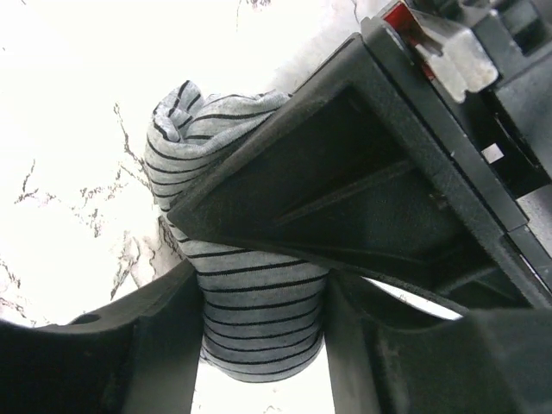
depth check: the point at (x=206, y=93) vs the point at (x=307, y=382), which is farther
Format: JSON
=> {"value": "point at (x=307, y=382)"}
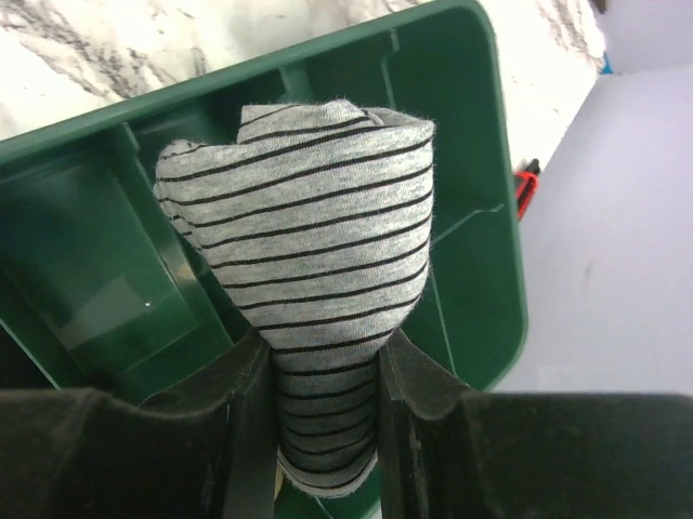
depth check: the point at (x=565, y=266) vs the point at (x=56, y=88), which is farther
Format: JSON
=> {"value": "point at (x=565, y=266)"}
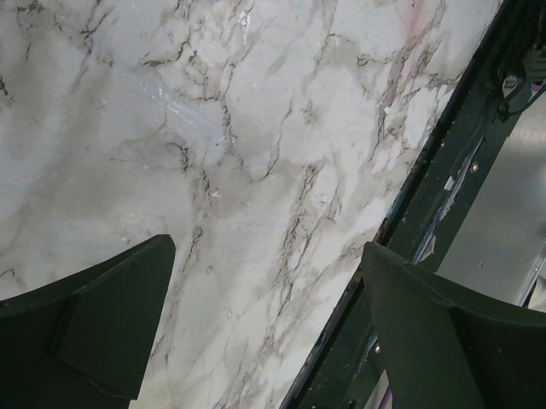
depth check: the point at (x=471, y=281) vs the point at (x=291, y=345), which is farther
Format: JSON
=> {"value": "point at (x=471, y=281)"}
